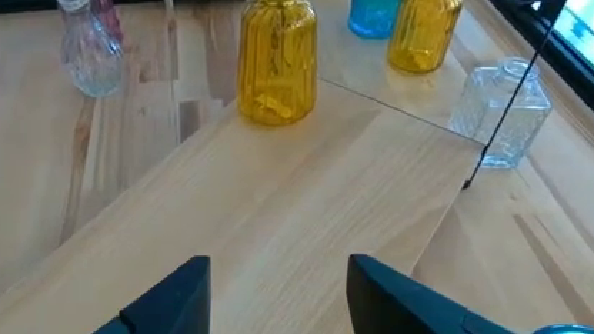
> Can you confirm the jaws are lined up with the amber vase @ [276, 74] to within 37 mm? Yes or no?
yes
